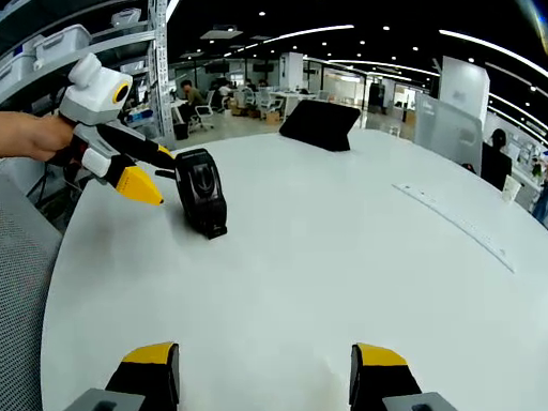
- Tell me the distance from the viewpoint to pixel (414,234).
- 25.3 cm
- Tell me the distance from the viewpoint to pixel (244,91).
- 522.1 cm
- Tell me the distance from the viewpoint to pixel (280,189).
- 36.7 cm
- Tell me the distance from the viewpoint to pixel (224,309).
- 16.4 cm
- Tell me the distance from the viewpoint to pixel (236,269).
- 20.6 cm
